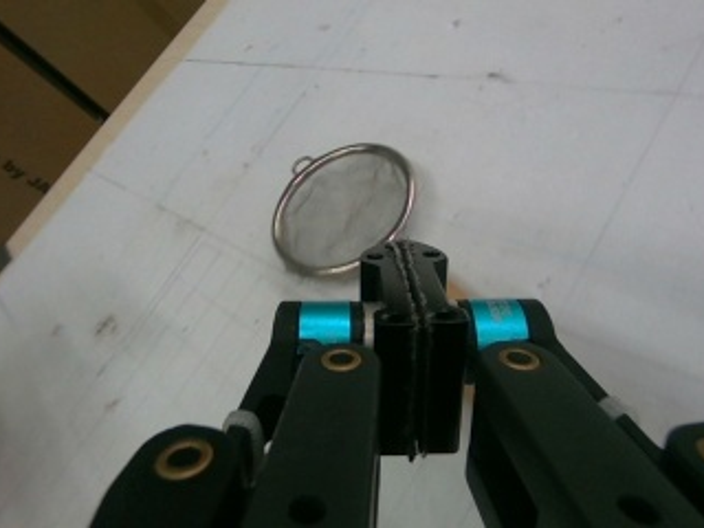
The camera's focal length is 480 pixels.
The spot at pixel 700,311 closer than 9 cm to the lens?
1) No 2) Yes
Answer: 1)
The spot at pixel 344,280 closer than 9 cm to the lens?
1) No 2) Yes
Answer: 1)
The spot at pixel 291,163 closer than 10 cm to the lens?
1) Yes 2) No
Answer: 2)
The spot at pixel 7,405 closer than 17 cm to the lens?
1) No 2) Yes
Answer: 1)
The spot at pixel 597,190 closer than 34 cm to the lens?
1) No 2) Yes
Answer: 2)
The spot at pixel 551,133 closer than 10 cm to the lens?
1) Yes 2) No
Answer: 2)
Give the depth of the spot at pixel 520,53 relative to the camera.
1) 22.4 cm 2) 12.2 cm
Answer: 1)
